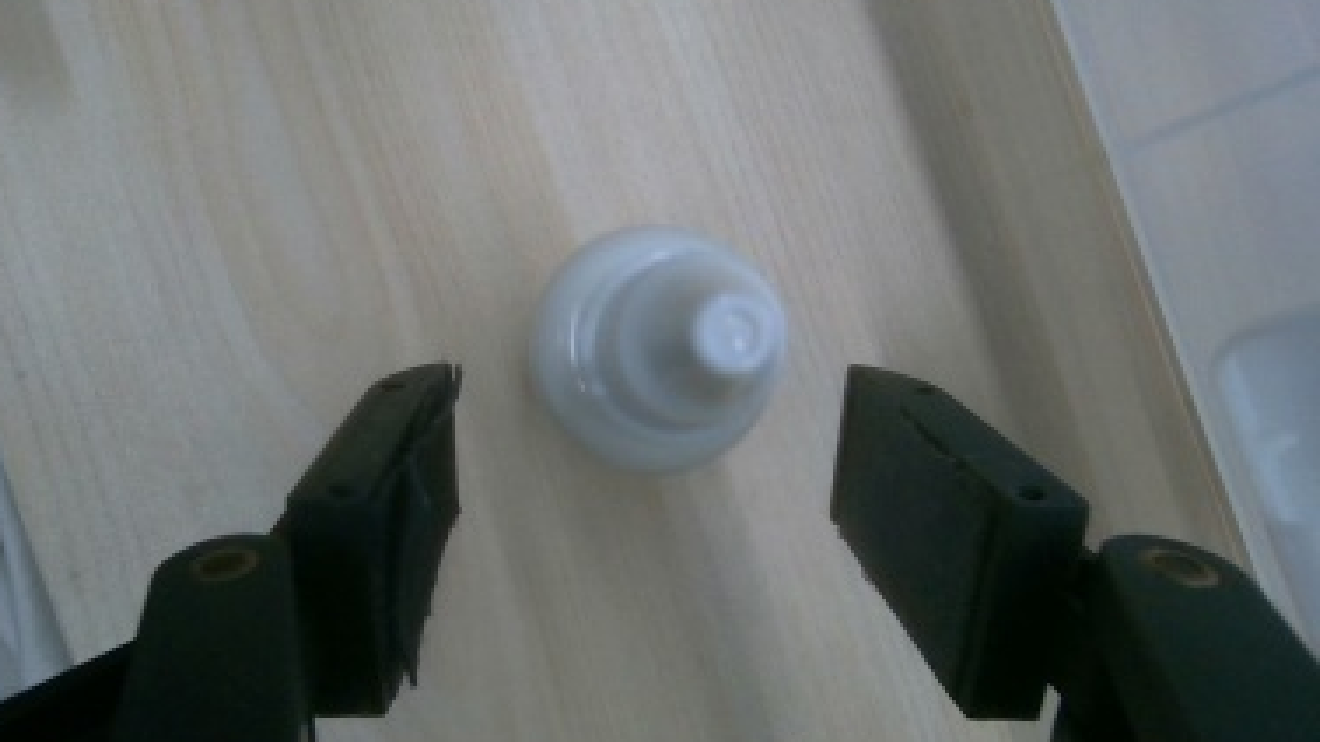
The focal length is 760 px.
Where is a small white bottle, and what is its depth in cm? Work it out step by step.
Pixel: (663, 327)
Edge pixels: (569, 259), (743, 433)
Span in the image = sqrt((743 - 569)^2 + (433 - 259)^2) = 246 px
Real span: about 4.6 cm
Depth = focal length * real span / span in the image = 760 * 4.6 / 246 = 14.2 cm
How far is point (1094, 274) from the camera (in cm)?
14.6
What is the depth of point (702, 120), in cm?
14.3
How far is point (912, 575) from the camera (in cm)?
8.5
